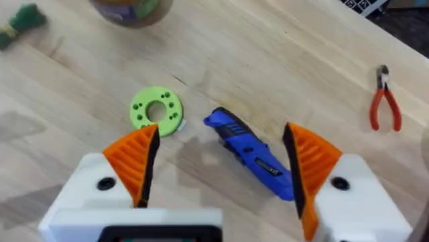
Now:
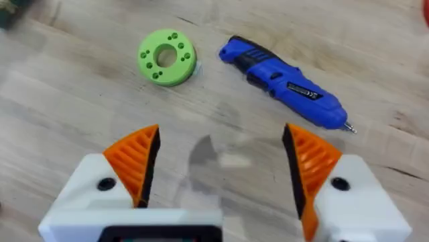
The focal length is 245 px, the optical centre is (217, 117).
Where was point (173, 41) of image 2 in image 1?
[165, 99]
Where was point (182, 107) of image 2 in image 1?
[163, 158]
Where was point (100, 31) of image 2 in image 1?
[99, 73]
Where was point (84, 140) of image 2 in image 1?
[65, 173]
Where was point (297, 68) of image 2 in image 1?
[266, 145]
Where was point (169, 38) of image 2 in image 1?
[162, 96]
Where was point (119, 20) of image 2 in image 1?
[119, 67]
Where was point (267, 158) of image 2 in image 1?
[228, 214]
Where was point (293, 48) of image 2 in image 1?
[266, 123]
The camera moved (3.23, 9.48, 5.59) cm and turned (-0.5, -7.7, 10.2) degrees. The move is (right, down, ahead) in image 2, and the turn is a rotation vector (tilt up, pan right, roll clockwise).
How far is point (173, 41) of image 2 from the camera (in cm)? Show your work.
Same point in image 1: (165, 99)
Lens distortion: small
With the camera's turn undone = (165, 99) rotated by (0.5, 7.7, -10.2) degrees = (196, 104)
Parallax in y = 104 − 41 = 63 px
Pixels from centre = 104 − 117 = -13 px
Depth = (focal length × move down − pixels from centre × move ahead) / parallax = (245 × 9.48 − (-13) × 5.59) / 63 = (2322.6 − (-72.67)) / 63 = 2395.27 / 63 = 38.0 cm
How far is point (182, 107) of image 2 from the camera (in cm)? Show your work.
Same point in image 1: (163, 158)
Lens distortion: small
With the camera's turn undone = (163, 158) rotated by (0.5, 7.7, -10.2) degrees = (204, 161)
Parallax in y = 161 − 107 = 54 px
Pixels from centre = 161 − 117 = 44 px
Depth = (focal length × move down − pixels from centre × move ahead) / parallax = (245 × 9.48 − 44 × 5.59) / 54 = (2322.6 − 245.96) / 54 = 2076.64 / 54 = 38.5 cm
